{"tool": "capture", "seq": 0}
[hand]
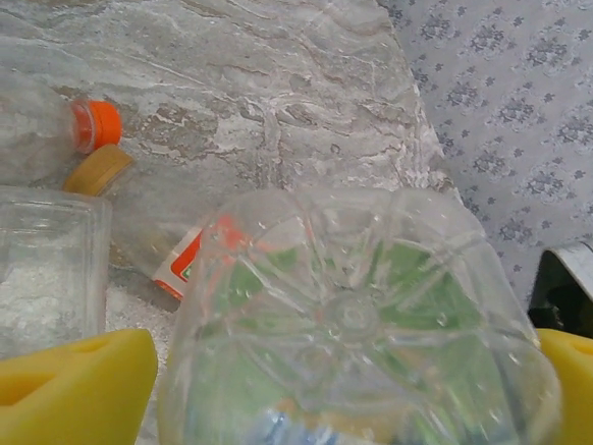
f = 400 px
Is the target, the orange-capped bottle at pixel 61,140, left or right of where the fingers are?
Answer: Left
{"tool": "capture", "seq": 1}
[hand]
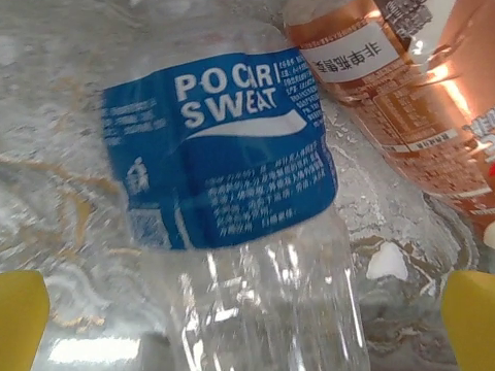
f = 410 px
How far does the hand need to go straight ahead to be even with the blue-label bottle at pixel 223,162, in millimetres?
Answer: 17 mm
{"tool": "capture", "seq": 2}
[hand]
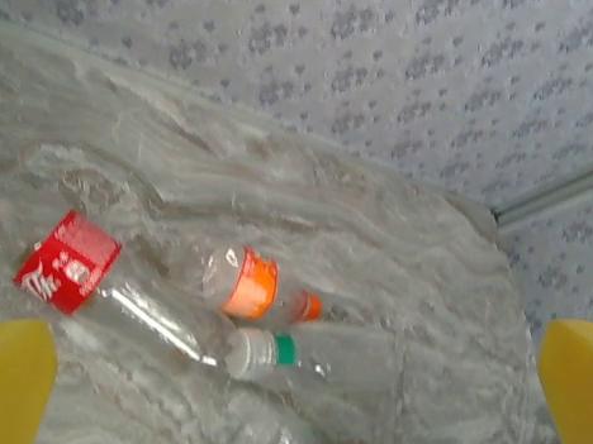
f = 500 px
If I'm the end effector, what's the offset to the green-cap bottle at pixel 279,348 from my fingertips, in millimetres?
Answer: Left 12 mm, then down 245 mm, then forward 234 mm
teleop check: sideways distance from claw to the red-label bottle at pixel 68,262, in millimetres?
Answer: Left 148 mm
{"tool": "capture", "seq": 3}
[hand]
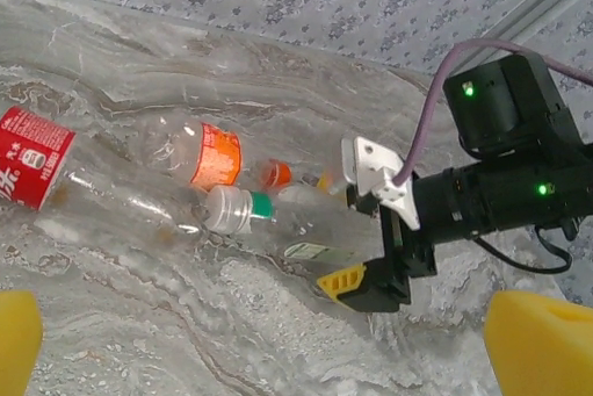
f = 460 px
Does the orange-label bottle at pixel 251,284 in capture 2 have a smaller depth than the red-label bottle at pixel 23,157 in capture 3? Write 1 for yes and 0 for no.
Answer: 0
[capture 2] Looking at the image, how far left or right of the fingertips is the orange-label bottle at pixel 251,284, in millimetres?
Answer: Left 35 mm
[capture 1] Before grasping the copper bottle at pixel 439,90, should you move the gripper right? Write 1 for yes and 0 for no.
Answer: 1
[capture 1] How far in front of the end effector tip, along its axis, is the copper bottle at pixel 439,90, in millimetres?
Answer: 42 mm
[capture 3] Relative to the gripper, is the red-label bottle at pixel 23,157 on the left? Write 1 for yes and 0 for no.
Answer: 1
